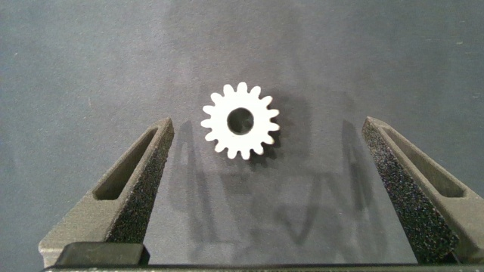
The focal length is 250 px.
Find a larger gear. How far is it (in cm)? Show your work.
Pixel: (234, 133)
Edge pixels: (238, 151), (244, 83)
Apparent size = √((244 − 238)² + (151 − 83)²) = 68 px
True size ≈ 3.7 cm
Depth = focal length × true size / apparent size = 250 × 3.7 / 68 = 13.6 cm
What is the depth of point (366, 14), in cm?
15.4
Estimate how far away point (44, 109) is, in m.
0.158
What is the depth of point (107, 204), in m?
0.074
